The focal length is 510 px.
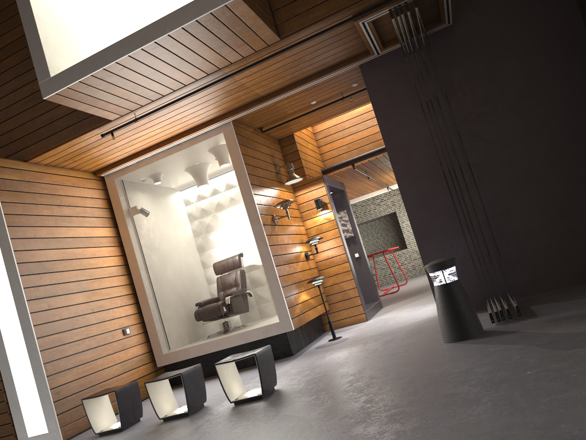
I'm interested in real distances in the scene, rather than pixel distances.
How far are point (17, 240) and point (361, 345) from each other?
382cm

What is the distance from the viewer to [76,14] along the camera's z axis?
5.11m

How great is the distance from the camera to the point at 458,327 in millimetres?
4202

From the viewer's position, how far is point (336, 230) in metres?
7.68

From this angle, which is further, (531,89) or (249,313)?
(249,313)

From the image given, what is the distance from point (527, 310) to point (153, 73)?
405cm

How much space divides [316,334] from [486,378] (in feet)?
14.7

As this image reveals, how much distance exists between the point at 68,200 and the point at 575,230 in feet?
18.9

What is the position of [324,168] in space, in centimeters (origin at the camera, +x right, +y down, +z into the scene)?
(55, -135, 886)

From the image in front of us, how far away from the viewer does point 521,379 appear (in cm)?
277

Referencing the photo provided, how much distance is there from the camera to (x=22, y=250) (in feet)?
17.6

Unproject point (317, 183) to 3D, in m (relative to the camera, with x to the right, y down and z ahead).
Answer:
(0.38, -0.95, 7.75)

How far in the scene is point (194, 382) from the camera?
4.67 metres

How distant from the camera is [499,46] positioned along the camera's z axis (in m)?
5.42

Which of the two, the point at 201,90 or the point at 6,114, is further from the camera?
the point at 6,114

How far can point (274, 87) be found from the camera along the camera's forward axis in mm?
5817

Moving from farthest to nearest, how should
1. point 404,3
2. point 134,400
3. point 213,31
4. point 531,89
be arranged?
point 531,89, point 134,400, point 404,3, point 213,31

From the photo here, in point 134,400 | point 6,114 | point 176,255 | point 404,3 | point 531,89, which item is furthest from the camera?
point 176,255

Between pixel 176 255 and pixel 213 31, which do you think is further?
pixel 176 255

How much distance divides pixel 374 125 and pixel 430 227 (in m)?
3.66

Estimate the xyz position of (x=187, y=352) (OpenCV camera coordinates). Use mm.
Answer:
(-1374, 1387, 6596)

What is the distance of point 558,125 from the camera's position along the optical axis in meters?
5.26

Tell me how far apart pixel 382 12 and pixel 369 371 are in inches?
126
